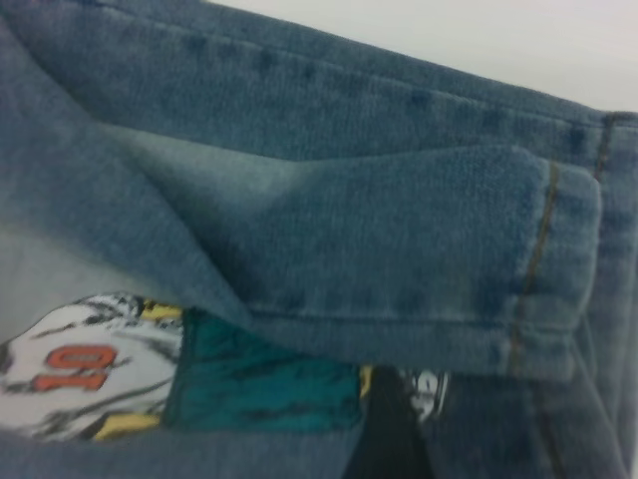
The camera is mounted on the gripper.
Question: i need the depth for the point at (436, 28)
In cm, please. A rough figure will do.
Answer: 27 cm

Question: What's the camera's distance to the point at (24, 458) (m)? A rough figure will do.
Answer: 0.16 m

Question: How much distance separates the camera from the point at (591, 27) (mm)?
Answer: 265 mm

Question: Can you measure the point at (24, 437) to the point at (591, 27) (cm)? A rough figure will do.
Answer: 27 cm

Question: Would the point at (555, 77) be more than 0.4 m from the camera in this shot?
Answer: no

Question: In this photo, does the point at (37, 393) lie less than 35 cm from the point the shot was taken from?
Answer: yes

